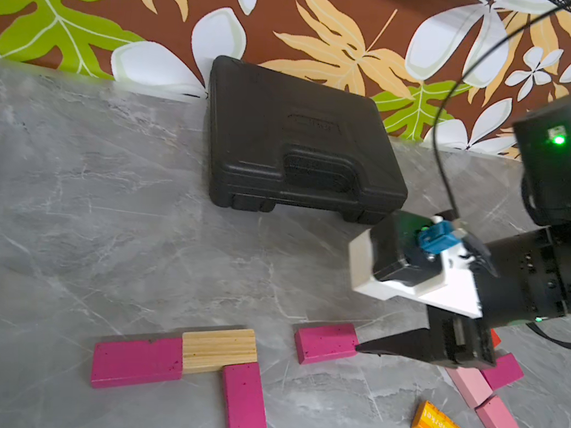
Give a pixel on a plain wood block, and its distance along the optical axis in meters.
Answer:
(219, 350), 0.316 meters

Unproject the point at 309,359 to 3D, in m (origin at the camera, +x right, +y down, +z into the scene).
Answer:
(0.024, 0.127, 0.333)

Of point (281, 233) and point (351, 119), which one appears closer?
point (281, 233)

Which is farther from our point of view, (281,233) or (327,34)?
(327,34)

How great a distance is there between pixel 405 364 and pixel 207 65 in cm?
43.4

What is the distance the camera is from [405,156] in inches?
23.76

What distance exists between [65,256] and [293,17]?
14.36 inches

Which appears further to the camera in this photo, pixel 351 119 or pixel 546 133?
pixel 351 119

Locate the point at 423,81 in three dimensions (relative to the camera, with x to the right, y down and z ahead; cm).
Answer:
(22.8, -20.2, 59.2)

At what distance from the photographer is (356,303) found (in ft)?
1.304

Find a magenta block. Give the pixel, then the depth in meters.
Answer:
(137,360), 0.296 meters

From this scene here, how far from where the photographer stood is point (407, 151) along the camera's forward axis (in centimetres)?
61.4

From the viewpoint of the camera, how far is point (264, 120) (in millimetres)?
435

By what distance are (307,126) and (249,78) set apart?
0.091m

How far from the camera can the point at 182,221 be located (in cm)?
40.2

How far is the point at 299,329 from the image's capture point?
345 mm

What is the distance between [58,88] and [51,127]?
0.059 metres

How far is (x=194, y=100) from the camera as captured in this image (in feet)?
1.719

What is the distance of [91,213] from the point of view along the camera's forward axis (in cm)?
38.1
